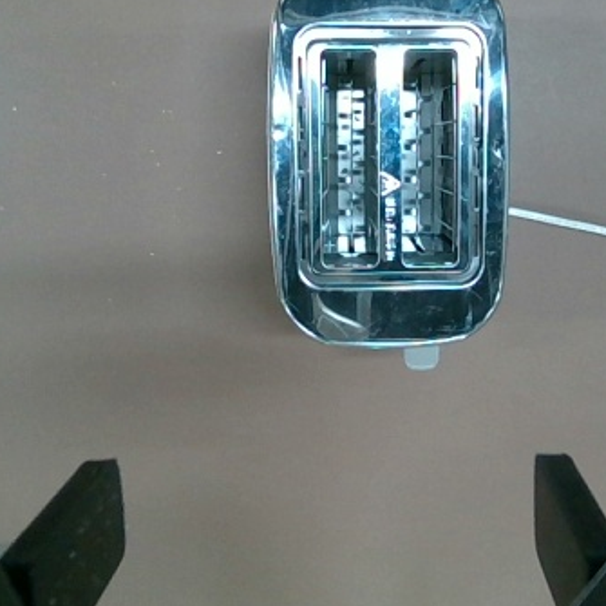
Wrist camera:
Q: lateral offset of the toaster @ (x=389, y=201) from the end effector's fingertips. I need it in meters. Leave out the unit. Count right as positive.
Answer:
0.023
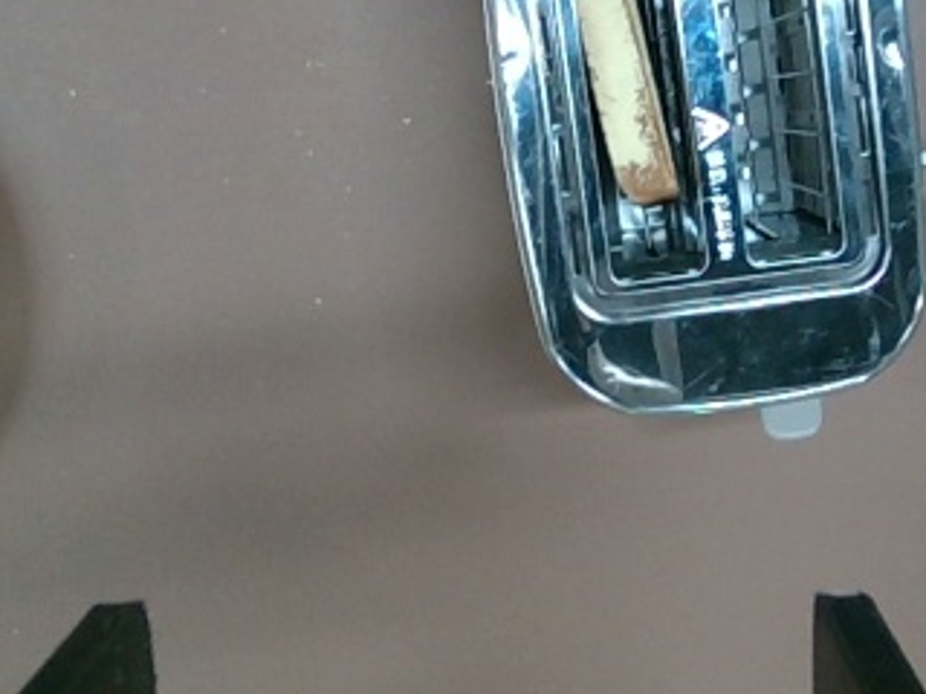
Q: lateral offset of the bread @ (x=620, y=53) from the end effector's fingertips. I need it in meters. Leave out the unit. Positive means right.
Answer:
0.034
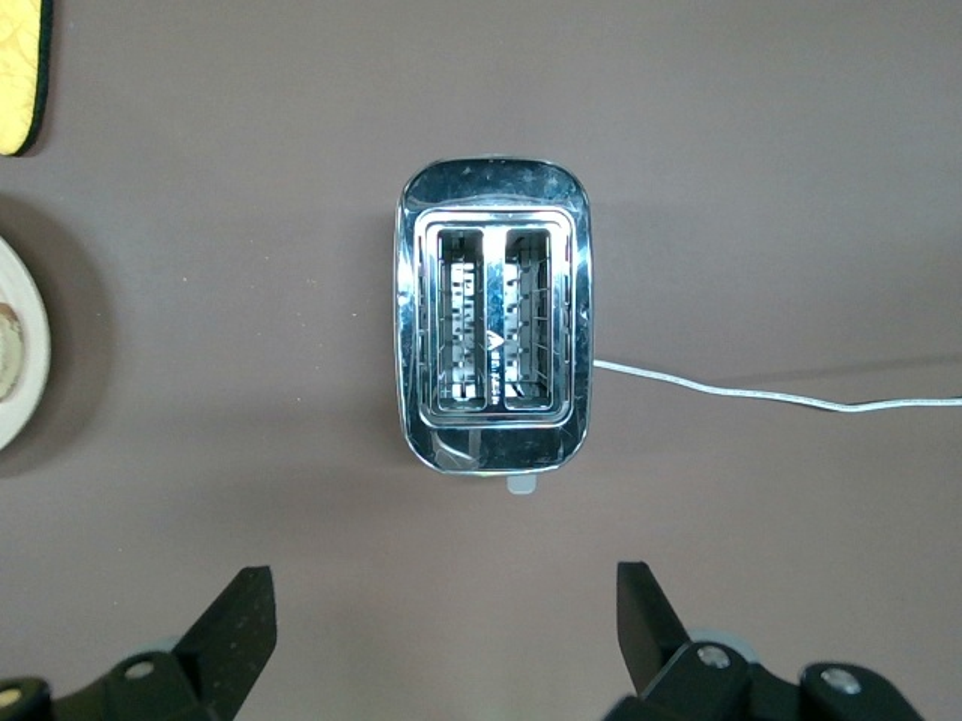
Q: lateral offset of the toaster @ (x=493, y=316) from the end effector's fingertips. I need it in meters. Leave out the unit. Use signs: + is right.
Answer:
0.020
